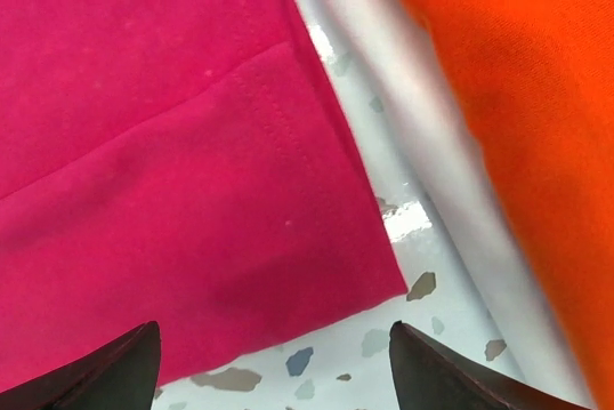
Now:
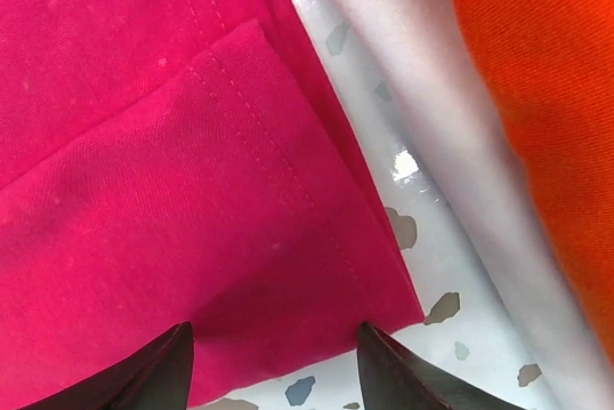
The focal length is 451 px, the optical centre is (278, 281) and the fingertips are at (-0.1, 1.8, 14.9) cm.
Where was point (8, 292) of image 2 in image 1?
[54, 257]
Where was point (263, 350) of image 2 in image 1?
[270, 319]
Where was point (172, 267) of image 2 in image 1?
[200, 239]
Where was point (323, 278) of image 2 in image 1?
[325, 253]
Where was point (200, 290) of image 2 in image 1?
[221, 261]
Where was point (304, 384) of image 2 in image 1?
[303, 355]
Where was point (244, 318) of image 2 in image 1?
[257, 287]
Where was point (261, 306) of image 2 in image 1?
[272, 277]
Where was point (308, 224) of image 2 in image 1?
[315, 207]
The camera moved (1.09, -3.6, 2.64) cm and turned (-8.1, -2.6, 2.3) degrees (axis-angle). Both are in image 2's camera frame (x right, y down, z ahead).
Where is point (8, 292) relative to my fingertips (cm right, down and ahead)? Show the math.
In image 1: (54, 257)
Lens distortion: small
With the camera's turn undone = (54, 257) rotated by (8.1, 2.6, -2.3) degrees = (74, 202)
Disparity in y = 202 - 292 = -90 px
Pixels from centre = 202 - 281 = -79 px
Depth = (focal length × move down - pixels from centre × move ahead) / disparity = (451 × (-3.6) - (-79) × 2.64) / (-90) = (-1623.6 - (-208.56)) / (-90) = -1415.04 / (-90) = 15.7 cm
Right of the camera = (x - centre x) × depth / focal length = (8 - 278) × 15.7 / 451 = -9.4 cm
Down from the camera = (y - centre y) × depth / focal length = (292 - 281) × 15.7 / 451 = 0.4 cm
From the fingertips = (right, down, depth) - fingertips = (-9.4, 0.4, 15.7) - (-0.1, 1.8, 14.9) = (-9.3, -1.4, 0.8) cm
If I closed now, would that point be between the fingertips? no
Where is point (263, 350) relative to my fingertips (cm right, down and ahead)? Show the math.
In image 1: (270, 319)
Lens distortion: small
With the camera's turn undone = (270, 319) rotated by (8.1, 2.6, -2.3) degrees = (291, 255)
Disparity in y = 255 - 350 = -95 px
Pixels from centre = 255 - 281 = -26 px
Depth = (focal length × move down - pixels from centre × move ahead) / disparity = (451 × (-3.6) - (-26) × 2.64) / (-95) = (-1623.6 - (-68.64)) / (-95) = -1554.96 / (-95) = 16.4 cm
Right of the camera = (x - centre x) × depth / focal length = (263 - 278) × 16.4 / 451 = -0.5 cm
Down from the camera = (y - centre y) × depth / focal length = (350 - 281) × 16.4 / 451 = 2.5 cm
From the fingertips = (right, down, depth) - fingertips = (-0.5, 2.5, 16.4) - (-0.1, 1.8, 14.9) = (-0.4, 0.7, 1.5) cm
If I closed now, would that point be between the fingertips? maybe
